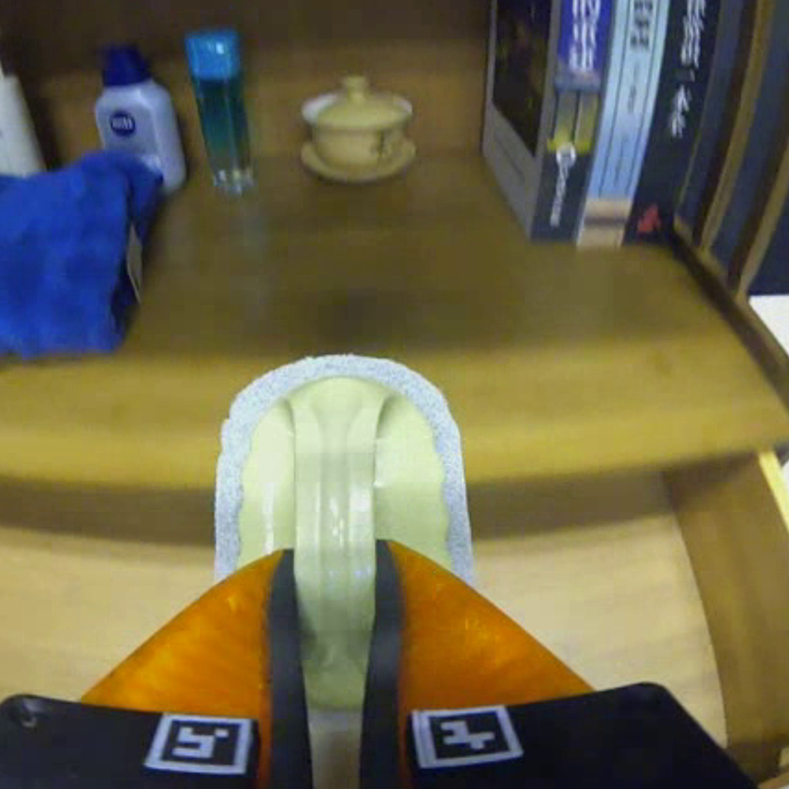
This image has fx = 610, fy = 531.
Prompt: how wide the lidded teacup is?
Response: 78 mm

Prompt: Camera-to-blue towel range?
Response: 302 mm

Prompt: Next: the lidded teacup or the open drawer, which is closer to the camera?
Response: the open drawer

